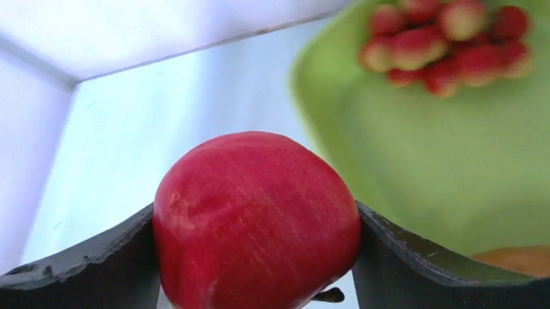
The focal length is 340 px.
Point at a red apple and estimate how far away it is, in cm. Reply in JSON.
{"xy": [257, 217], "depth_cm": 9.5}
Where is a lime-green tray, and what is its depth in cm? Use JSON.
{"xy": [464, 164], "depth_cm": 33.2}
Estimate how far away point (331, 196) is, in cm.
10.5
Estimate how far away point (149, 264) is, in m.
0.117
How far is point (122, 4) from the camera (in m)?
0.532
